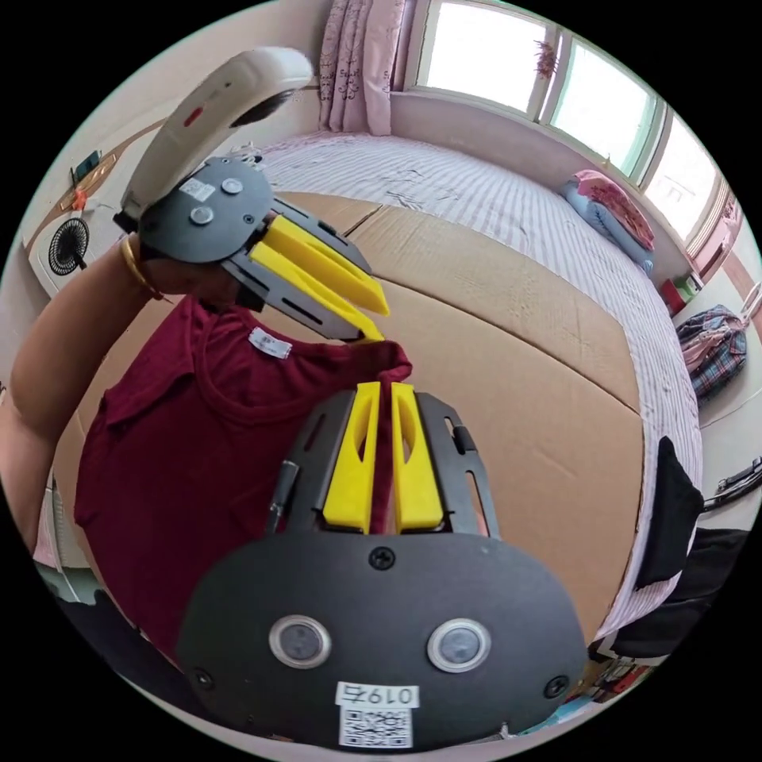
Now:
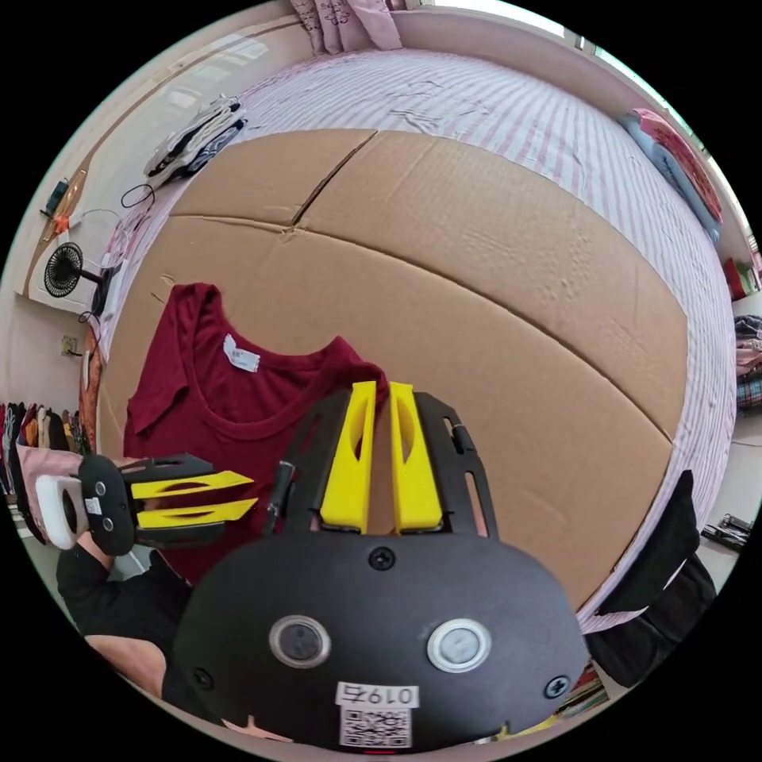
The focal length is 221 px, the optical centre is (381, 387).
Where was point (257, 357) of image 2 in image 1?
[289, 345]
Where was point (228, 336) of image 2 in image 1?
[257, 328]
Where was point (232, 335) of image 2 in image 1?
[260, 327]
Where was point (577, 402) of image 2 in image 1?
[552, 382]
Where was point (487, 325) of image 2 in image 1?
[477, 331]
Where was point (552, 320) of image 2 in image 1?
[519, 329]
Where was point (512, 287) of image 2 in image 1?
[488, 309]
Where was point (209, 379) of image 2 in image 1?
[224, 367]
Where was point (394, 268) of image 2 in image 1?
[406, 294]
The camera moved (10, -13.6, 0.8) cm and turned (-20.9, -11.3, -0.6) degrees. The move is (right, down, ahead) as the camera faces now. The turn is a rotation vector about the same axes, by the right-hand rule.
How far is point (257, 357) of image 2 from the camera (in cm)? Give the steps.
Match in image 1: (289, 345)
Lens distortion: too large to triangulate
Estimated depth ≈ 28.9 cm
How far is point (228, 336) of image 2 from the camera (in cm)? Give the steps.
Match in image 1: (257, 328)
Lens distortion: too large to triangulate
Estimated depth ≈ 29.8 cm
